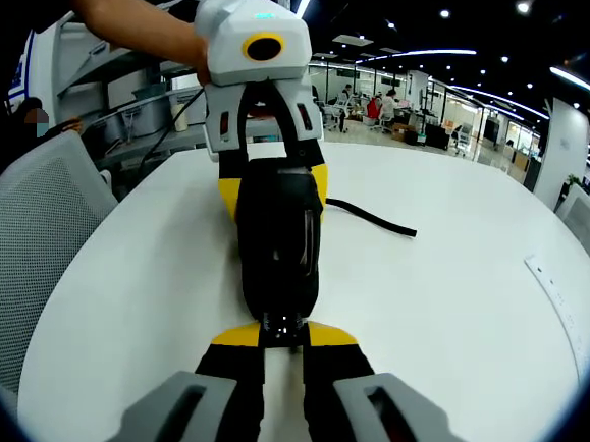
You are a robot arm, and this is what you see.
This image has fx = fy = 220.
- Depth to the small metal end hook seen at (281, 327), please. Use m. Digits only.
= 0.110
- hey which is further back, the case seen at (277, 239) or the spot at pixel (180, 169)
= spot at pixel (180, 169)
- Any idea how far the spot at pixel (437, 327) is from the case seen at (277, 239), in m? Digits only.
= 0.130
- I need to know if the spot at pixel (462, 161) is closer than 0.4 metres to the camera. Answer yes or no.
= no
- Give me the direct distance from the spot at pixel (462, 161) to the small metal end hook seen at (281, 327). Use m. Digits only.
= 0.718
